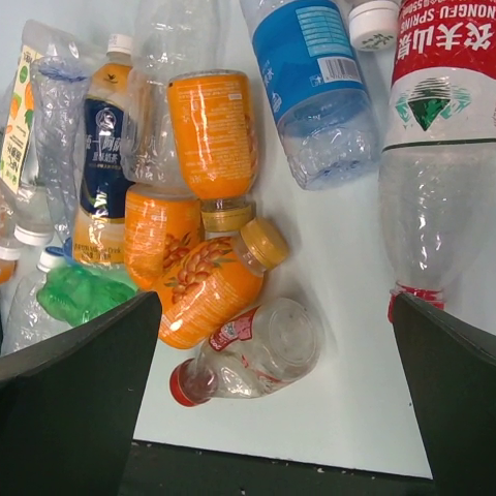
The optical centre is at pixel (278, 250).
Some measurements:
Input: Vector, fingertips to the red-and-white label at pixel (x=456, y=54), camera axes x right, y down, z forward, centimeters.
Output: (8.8, -11.3, 4.6)
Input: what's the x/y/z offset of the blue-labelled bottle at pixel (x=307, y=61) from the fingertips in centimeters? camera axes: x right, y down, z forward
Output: (1.9, -13.1, 9.3)
